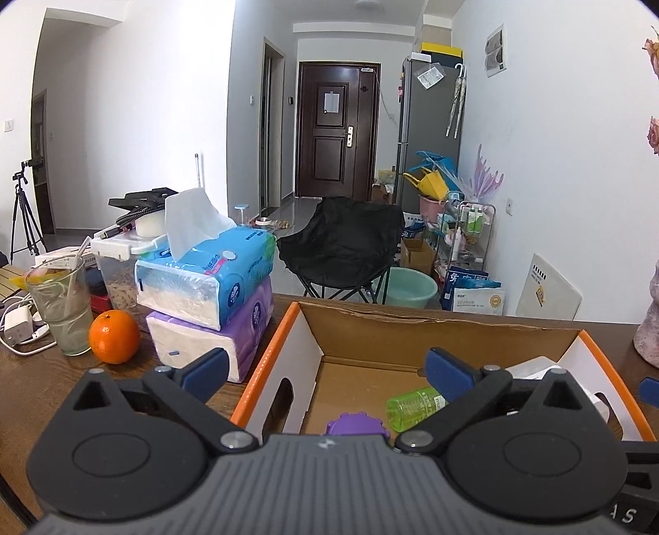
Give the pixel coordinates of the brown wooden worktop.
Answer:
(45, 383)

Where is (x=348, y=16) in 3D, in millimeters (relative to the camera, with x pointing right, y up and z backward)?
(261, 3340, -2940)

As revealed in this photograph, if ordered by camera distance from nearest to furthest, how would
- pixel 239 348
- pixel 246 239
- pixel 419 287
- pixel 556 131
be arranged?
pixel 239 348, pixel 246 239, pixel 556 131, pixel 419 287

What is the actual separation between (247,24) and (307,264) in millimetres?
2395

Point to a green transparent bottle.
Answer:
(414, 405)

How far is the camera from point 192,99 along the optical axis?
209.4 cm

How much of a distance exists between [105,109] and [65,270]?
310.8cm

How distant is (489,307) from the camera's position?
1.423 m

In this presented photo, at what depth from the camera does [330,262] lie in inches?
57.13

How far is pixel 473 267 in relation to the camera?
1.779 m

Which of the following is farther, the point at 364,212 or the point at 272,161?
the point at 272,161

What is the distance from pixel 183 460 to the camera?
1.89 inches

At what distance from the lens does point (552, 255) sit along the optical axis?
3.397ft

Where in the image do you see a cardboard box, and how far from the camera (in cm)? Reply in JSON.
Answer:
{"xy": [363, 329], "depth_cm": 29.5}

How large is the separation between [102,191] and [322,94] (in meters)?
3.147

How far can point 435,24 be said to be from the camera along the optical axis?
2375 millimetres

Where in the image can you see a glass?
(62, 305)

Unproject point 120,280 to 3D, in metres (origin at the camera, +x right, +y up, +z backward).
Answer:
(-0.247, -0.006, -0.306)

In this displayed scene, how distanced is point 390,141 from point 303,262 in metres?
3.320

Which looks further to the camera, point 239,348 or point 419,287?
point 419,287

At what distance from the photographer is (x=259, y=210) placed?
10.733 feet

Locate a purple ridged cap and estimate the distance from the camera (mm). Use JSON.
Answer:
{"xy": [356, 424], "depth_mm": 225}
